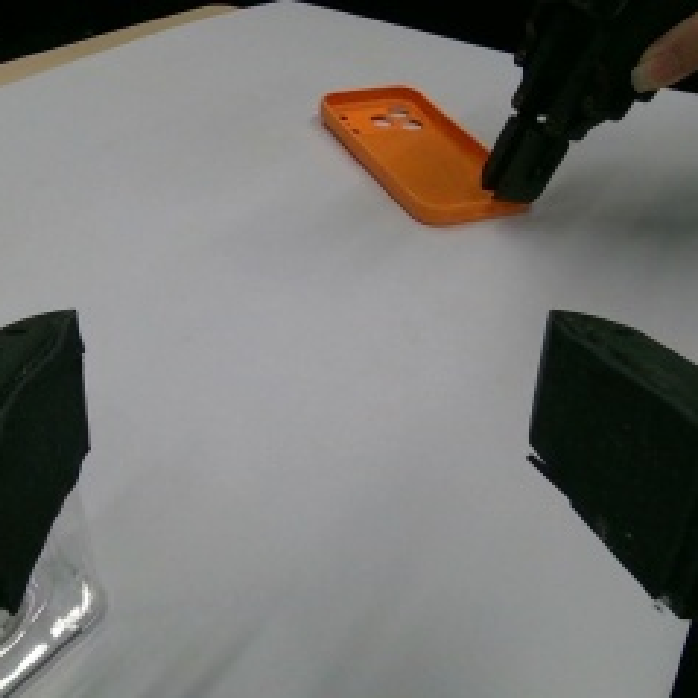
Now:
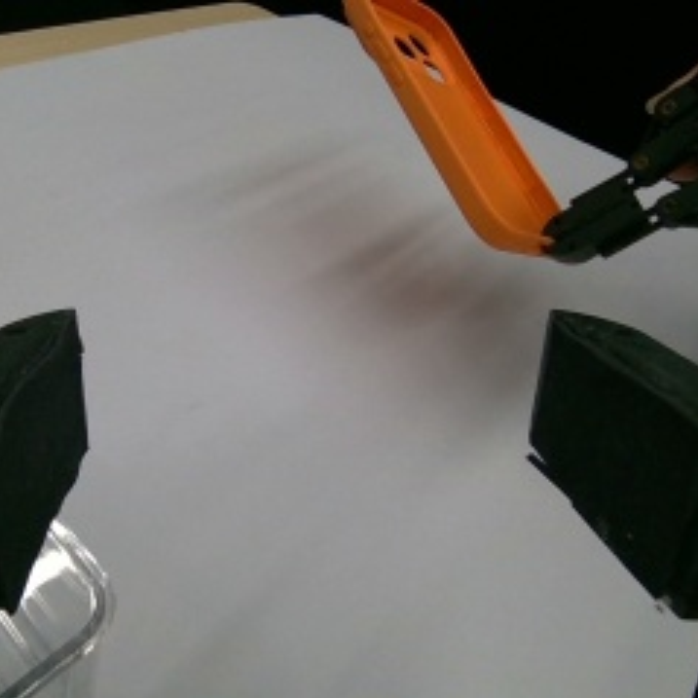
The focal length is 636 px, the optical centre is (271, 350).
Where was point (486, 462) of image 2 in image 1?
[479, 353]
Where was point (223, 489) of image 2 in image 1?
[219, 404]
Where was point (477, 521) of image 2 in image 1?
[474, 404]
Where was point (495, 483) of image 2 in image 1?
[490, 370]
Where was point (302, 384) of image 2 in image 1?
[290, 308]
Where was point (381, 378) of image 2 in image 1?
[367, 294]
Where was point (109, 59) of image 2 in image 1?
[85, 68]
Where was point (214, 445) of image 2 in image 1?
[208, 369]
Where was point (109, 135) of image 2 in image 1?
[90, 130]
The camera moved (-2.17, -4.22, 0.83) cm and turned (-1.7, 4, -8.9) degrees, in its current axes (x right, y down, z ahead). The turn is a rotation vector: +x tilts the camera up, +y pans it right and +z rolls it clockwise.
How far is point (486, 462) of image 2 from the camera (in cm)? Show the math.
Same point in image 1: (479, 353)
Lens distortion: small
Without the rotation = (479, 353) rotated by (1.7, -4, 8.9) degrees = (430, 362)
Parallax in y = 362 - 462 = -100 px
Pixels from centre = 362 - 350 = 12 px
Depth = (focal length * move down - pixels from centre * move ahead) / parallax = (636 * (-4.22) - 12 * 0.83) / (-100) = (-2683.92 - 9.96) / (-100) = -2693.88 / (-100) = 26.9 cm
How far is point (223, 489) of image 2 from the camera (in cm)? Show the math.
Same point in image 1: (219, 404)
Lens distortion: small
Without the rotation = (219, 404) rotated by (1.7, -4, 8.9) degrees = (168, 373)
Parallax in y = 373 - 489 = -116 px
Pixels from centre = 373 - 350 = 23 px
Depth = (focal length * move down - pixels from centre * move ahead) / parallax = (636 * (-4.22) - 23 * 0.83) / (-116) = (-2683.92 - 19.09) / (-116) = -2703.01 / (-116) = 23.3 cm
